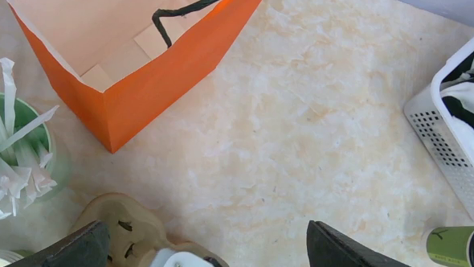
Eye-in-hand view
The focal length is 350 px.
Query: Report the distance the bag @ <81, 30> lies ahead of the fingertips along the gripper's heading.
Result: About 0.294 meters
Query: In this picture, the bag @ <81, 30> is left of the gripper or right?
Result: Left
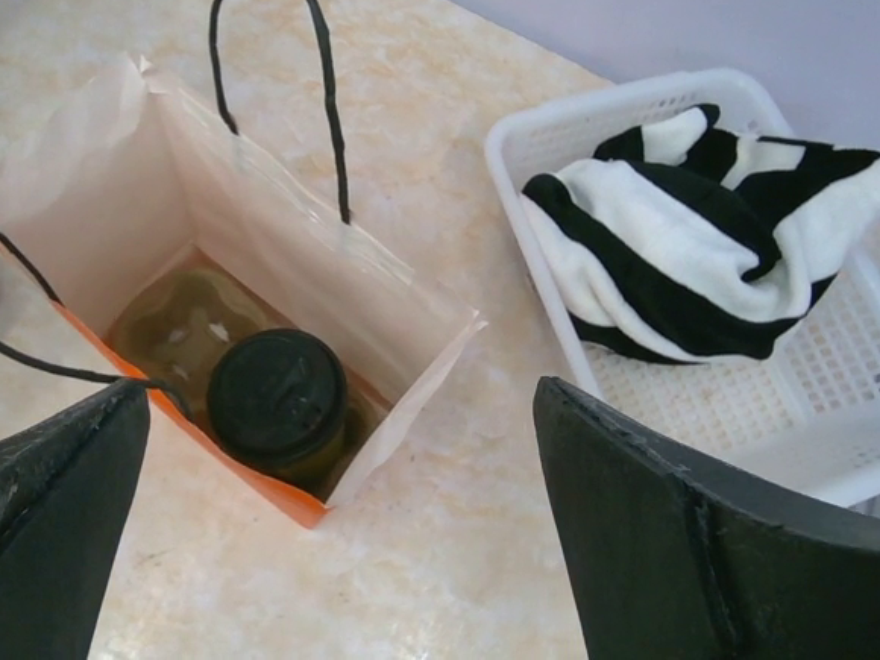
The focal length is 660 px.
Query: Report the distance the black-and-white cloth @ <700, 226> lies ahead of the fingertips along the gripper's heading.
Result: About 0.258 meters
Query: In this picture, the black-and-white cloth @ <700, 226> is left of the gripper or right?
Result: Right
